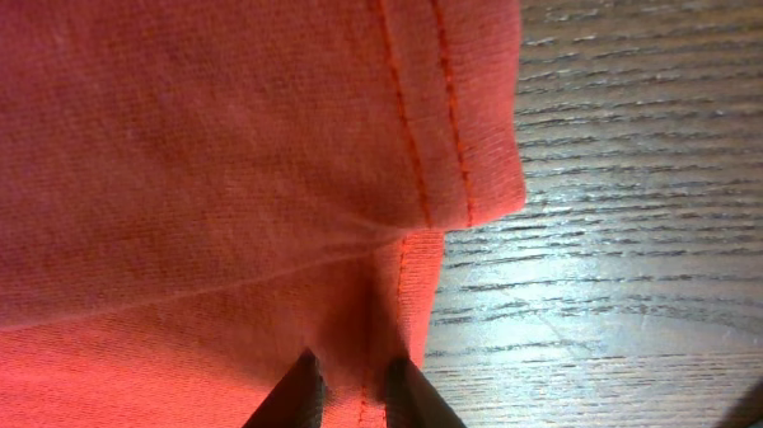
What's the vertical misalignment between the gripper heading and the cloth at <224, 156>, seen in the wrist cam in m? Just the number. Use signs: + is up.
+0.053
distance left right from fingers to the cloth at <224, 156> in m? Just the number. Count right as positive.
-0.021
